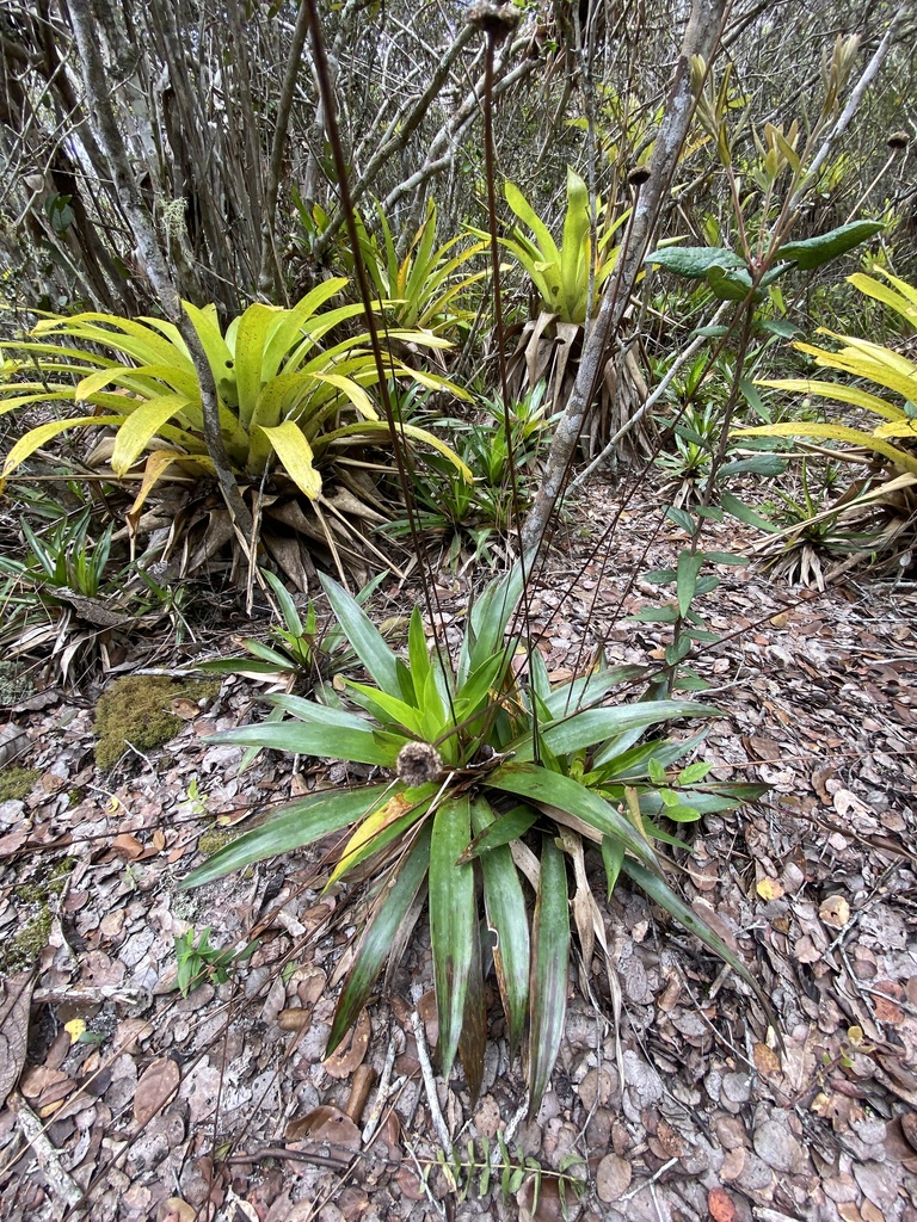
Input: From the camera, how far is the yellow leaf at column 370, row 832?
Output: Looks like 705 millimetres.
Input: Depth reading at the broad green leaf at column 451, row 920?
Output: About 666 millimetres from the camera.
Input: Need to know how much deeper pixel column 12, row 697 is than the dead leaf on ground at column 350, row 1050.
Output: Estimated 359 millimetres.
